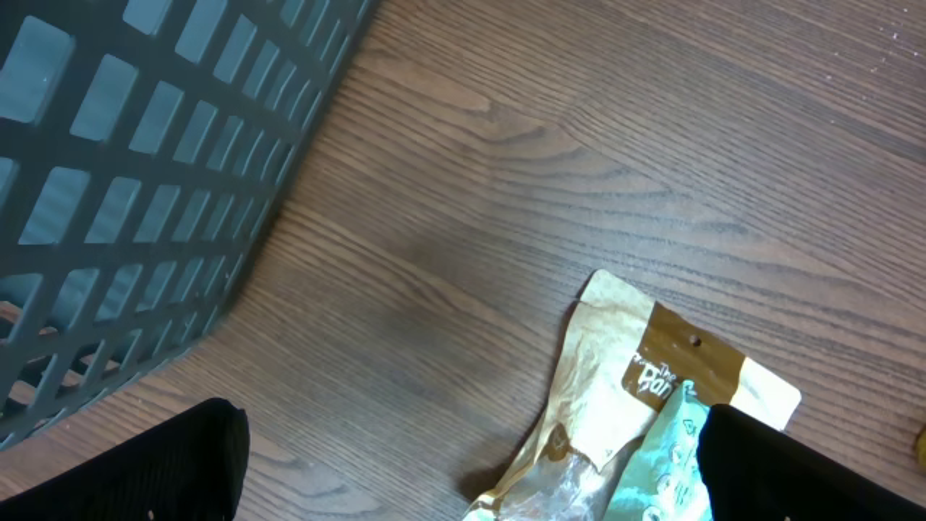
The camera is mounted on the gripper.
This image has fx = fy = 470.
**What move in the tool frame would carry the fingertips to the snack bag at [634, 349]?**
In the end effector's own frame, reaching the snack bag at [634, 349] takes a move of 104 mm right, 103 mm down and 166 mm forward.

